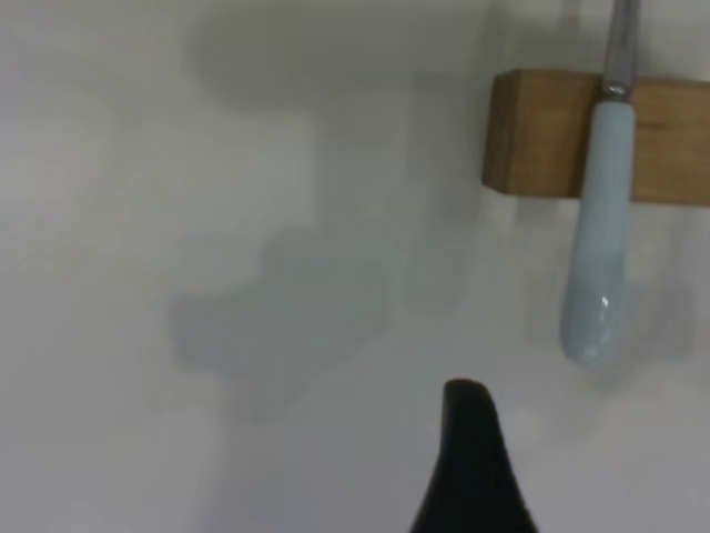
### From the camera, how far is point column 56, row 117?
Looks like 19.7 centimeters.

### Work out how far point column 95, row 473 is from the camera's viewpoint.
I'd estimate 21.8 centimeters.

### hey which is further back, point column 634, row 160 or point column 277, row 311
Point column 277, row 311 sits farther back.

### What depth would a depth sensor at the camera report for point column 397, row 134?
Close to 20.0 centimeters.

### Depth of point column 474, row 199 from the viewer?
Estimated at 20.5 centimeters.

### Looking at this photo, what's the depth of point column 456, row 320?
Roughly 21.2 centimeters.

